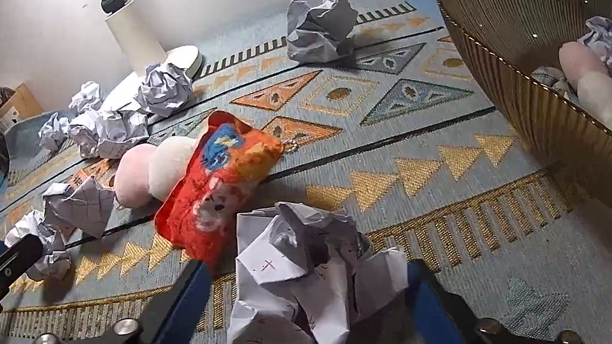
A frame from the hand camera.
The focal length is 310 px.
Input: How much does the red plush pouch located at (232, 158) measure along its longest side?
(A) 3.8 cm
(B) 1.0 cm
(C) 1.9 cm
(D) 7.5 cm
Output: D
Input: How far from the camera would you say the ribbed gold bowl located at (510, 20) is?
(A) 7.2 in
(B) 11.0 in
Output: A
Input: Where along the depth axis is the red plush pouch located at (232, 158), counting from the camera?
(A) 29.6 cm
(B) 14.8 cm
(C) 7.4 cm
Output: B
